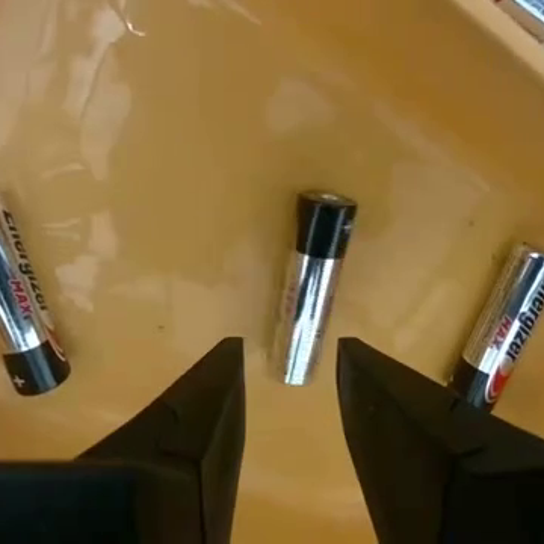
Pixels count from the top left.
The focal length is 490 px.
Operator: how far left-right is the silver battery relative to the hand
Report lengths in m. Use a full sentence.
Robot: The left/right displacement of the silver battery relative to the tool tip is 0.005 m to the right.
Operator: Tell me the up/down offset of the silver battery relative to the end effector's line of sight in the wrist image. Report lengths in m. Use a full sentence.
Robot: The TCP, moving up or down in the tool frame to center on the silver battery, needs to go 0.011 m up.
